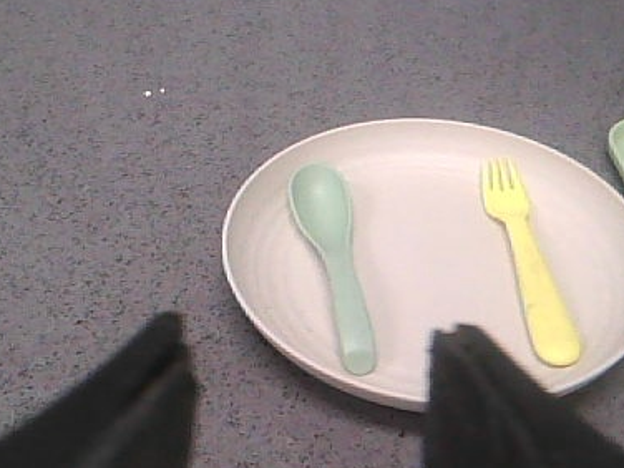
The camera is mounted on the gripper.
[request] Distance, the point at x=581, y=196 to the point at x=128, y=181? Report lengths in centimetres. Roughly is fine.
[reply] 28 cm.
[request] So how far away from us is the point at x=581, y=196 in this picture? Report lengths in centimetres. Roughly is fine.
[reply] 47 cm.
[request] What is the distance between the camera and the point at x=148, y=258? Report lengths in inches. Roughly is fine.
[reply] 18 in.
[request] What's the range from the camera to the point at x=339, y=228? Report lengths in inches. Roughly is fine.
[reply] 18 in.
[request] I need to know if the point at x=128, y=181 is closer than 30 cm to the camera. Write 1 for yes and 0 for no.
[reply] 0
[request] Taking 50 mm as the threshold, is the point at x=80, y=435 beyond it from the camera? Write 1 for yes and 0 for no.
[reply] 1
